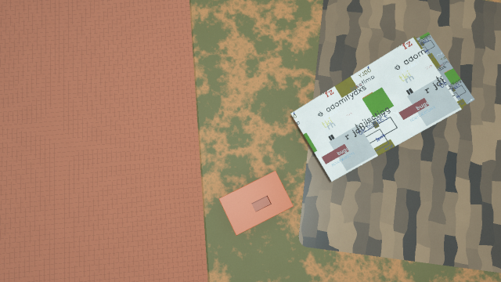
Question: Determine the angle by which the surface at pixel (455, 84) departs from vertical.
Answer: around 90°

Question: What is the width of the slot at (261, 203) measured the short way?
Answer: around 1 cm

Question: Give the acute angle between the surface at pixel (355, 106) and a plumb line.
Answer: around 71°

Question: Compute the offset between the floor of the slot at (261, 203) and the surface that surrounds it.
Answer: around 1 cm

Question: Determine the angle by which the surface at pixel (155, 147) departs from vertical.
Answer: around 90°

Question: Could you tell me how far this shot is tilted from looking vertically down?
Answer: around 10°

